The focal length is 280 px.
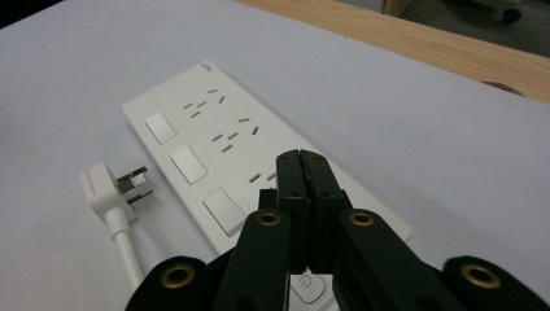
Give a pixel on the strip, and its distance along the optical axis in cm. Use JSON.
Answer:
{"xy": [214, 147], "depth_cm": 19.1}

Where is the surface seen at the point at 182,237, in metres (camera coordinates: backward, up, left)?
(-0.181, -0.053, 0.059)

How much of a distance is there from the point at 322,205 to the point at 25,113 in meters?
0.328

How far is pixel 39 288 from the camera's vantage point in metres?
0.171

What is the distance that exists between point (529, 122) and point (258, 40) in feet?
0.816

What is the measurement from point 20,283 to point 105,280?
55 millimetres

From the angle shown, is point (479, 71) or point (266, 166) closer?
point (266, 166)

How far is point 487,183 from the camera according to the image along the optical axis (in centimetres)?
18.2

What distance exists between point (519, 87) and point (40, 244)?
40.4 centimetres

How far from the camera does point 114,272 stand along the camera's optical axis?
0.563 ft

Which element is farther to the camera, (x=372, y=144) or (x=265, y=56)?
(x=265, y=56)

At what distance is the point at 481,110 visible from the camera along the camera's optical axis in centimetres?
21.7

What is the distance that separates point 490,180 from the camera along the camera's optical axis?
0.182 metres

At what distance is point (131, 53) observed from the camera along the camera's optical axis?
0.316 meters

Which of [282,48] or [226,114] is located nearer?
[226,114]

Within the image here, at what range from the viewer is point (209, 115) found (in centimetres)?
20.9

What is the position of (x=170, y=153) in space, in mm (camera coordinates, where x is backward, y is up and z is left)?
(-191, 1, 71)

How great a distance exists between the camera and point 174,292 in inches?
2.04
